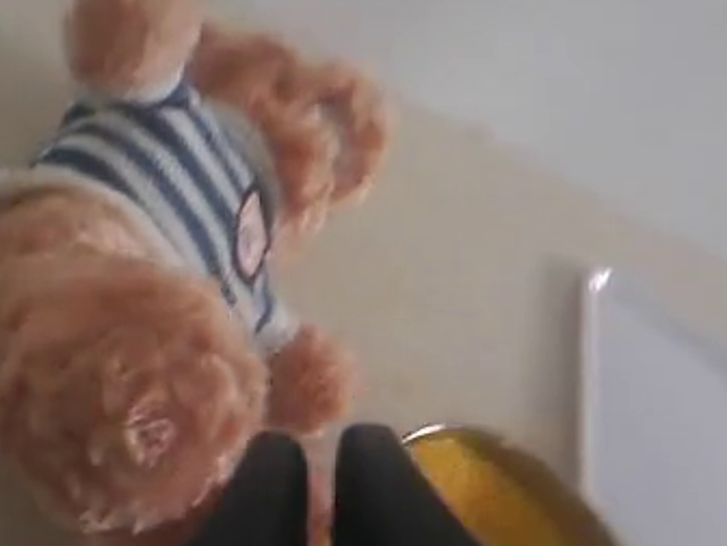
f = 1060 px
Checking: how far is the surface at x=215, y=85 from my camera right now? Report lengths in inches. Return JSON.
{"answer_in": 17.0}
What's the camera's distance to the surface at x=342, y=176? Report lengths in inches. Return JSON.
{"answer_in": 18.0}
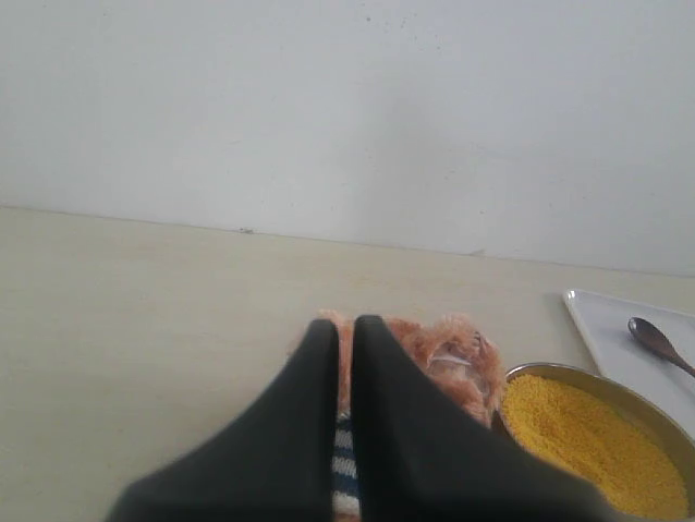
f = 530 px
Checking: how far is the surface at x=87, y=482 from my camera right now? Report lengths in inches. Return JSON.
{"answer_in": 13.1}
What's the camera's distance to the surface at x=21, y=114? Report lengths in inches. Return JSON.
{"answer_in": 22.8}
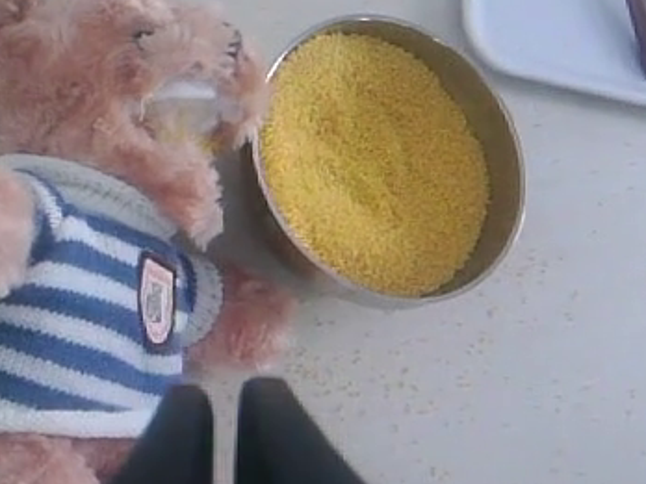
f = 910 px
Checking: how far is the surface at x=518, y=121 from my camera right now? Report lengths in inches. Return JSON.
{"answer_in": 21.5}
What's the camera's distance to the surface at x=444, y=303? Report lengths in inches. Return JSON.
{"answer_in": 19.3}
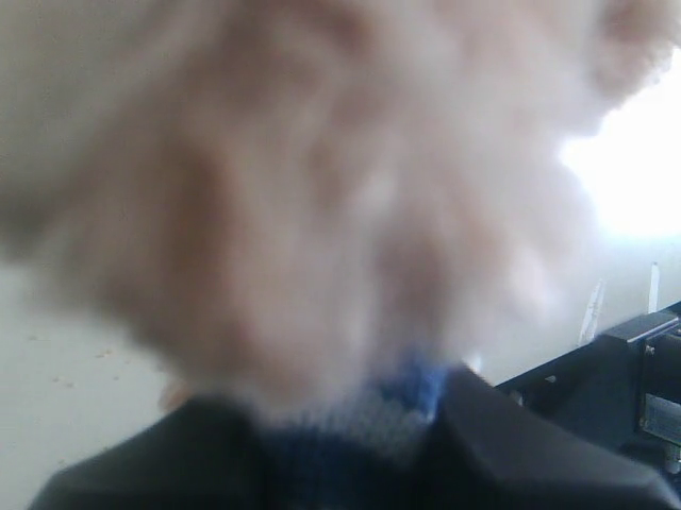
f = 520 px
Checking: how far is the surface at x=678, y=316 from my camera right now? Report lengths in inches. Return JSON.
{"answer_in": 21.6}
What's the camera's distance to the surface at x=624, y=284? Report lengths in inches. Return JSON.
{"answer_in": 20.2}
